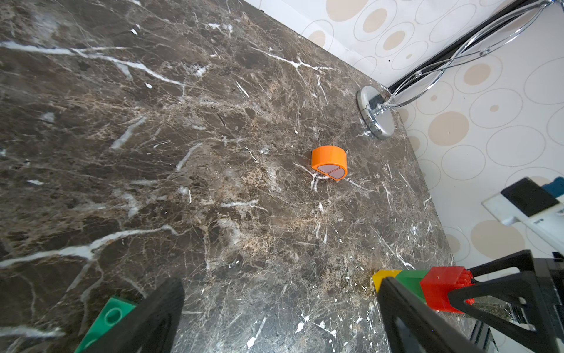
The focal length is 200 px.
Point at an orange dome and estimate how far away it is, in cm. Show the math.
Pixel: (329, 160)
Endpoints: (311, 163), (347, 163)
Size in pixels = 347 - 311 = 36 px
Real size ≈ 5.6 cm
Depth = focal length × real size / size in pixels = 200 × 5.6 / 36 = 31.1 cm
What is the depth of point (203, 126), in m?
0.23
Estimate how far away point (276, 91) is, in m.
0.33
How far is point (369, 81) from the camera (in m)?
0.62
